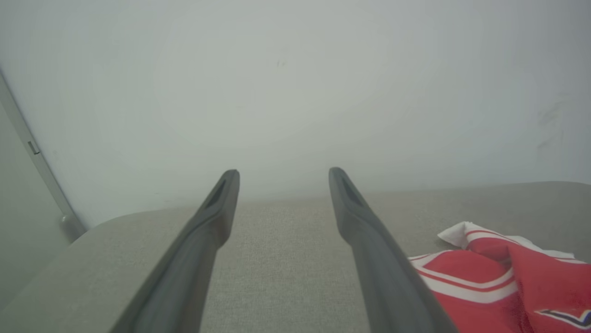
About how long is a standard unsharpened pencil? A standard unsharpened pencil is about 19 centimetres long.
Could you estimate how far pixel column 510, row 40 is from the camera in centimeters? 51.1
Which of pixel column 508, row 187 and the point @ column 507, row 282 is at the greater distance from the camera? pixel column 508, row 187
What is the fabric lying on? A flat grey surface
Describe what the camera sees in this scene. Two dark gripper fingers reach forward over a broad, plain surface with a pale wall behind it. A crumpled piece of fabric with stripes lies at the lower right, partly out of view. The rest of the surface looks empty.
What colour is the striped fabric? The fabric is red with white stripes.
